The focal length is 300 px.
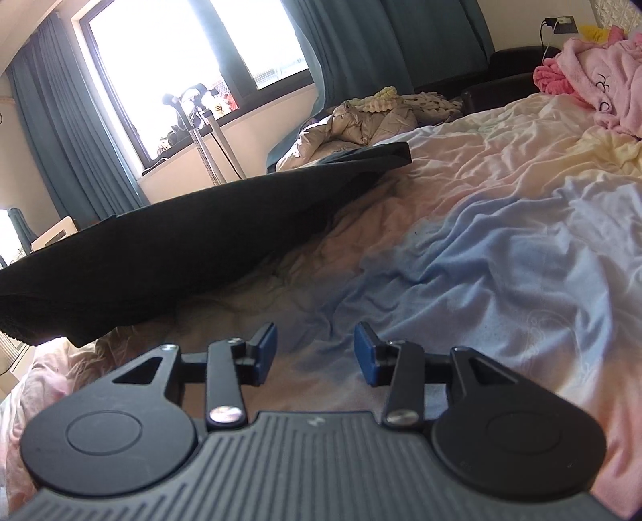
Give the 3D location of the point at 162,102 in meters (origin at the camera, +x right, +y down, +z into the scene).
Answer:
(-0.717, -0.730, 1.142)

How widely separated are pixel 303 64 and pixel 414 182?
152.7 cm

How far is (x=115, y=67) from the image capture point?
1367 mm

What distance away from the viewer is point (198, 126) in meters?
1.24

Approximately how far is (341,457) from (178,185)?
184.8 cm

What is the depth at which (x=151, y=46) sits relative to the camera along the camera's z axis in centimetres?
134.7

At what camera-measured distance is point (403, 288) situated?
0.24 meters

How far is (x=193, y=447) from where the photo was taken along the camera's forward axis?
0.04m

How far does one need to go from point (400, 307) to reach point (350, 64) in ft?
5.03

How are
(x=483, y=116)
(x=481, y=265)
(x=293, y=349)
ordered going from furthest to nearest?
1. (x=483, y=116)
2. (x=293, y=349)
3. (x=481, y=265)

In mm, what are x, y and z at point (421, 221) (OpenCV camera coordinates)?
(117, -39, 313)

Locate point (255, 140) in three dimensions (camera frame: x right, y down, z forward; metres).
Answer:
(-0.335, -0.656, 1.572)

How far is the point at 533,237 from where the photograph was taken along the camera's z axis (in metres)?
0.20

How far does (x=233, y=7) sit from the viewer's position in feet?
4.19

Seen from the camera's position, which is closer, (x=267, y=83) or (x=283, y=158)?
(x=283, y=158)

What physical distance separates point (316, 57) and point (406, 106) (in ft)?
1.77

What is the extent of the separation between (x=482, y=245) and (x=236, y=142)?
161.1cm

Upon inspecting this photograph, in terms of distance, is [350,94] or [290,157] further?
[350,94]

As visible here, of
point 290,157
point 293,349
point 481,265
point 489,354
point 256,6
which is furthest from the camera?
point 256,6

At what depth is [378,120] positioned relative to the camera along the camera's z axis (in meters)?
1.08

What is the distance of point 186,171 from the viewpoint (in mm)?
1599

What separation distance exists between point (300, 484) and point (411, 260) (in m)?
0.24

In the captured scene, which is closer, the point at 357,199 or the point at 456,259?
the point at 456,259
